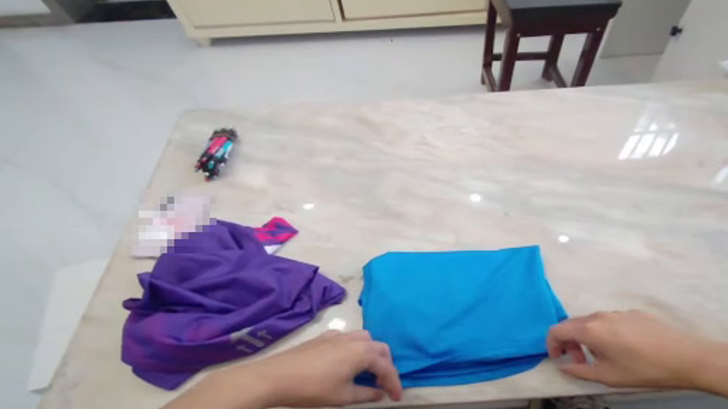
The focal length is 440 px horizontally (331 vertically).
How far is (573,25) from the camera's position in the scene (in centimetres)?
114.8

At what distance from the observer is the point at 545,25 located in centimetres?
115.6

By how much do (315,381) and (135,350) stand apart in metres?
0.268

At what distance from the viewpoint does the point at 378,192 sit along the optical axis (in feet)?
2.264

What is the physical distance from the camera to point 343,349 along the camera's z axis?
0.391 metres

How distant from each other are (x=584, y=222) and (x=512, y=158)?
0.620 ft

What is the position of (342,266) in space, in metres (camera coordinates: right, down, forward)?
(-0.026, 0.112, 0.585)

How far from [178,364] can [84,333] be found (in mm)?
166

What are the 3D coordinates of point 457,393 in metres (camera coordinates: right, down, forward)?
(0.101, 0.273, 0.439)

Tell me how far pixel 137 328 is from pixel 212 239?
0.171m

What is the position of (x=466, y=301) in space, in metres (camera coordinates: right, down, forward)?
(0.116, 0.147, 0.475)

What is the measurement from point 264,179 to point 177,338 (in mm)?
369

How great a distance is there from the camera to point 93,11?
277.5 cm

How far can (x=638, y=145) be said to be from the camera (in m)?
0.684

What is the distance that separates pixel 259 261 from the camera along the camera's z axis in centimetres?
56.7

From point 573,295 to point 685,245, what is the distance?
0.646 ft

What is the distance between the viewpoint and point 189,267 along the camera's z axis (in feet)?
1.896

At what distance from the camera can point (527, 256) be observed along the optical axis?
1.666ft
